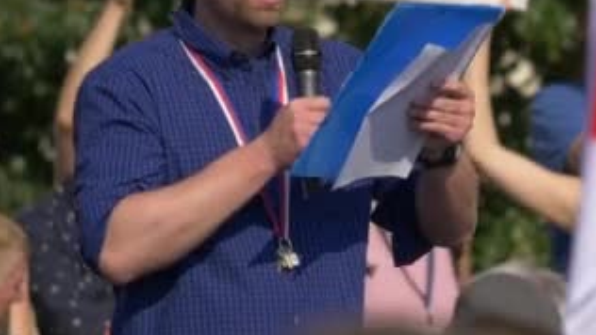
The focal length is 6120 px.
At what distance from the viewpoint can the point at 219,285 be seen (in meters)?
11.1

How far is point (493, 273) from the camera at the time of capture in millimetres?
12019

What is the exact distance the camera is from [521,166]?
14.6 meters

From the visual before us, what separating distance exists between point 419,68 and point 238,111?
576 millimetres

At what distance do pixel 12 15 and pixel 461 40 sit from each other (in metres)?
10.6

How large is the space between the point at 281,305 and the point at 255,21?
2.02 ft

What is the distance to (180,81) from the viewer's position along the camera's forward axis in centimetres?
1131

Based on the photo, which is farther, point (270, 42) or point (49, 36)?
point (49, 36)

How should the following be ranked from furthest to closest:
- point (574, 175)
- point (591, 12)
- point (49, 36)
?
point (49, 36) → point (574, 175) → point (591, 12)

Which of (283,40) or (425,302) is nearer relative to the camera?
(283,40)

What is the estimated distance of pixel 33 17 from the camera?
2133cm

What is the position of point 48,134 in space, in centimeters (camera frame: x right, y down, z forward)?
(-91, -12, 2226)

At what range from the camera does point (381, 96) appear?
35.9ft

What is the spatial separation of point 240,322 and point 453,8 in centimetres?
75

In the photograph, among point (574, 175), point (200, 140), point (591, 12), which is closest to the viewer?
point (591, 12)

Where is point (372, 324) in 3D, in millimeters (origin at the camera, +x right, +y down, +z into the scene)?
(76, 161, 6278)

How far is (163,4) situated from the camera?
21790 millimetres

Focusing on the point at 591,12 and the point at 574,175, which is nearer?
the point at 591,12

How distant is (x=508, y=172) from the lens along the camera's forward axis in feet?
47.5

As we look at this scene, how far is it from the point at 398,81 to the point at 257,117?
0.58 m

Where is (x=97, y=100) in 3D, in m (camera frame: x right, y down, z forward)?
(-0.37, -0.12, 11.40)

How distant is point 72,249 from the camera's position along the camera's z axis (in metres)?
16.2

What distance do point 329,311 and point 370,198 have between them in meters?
0.38
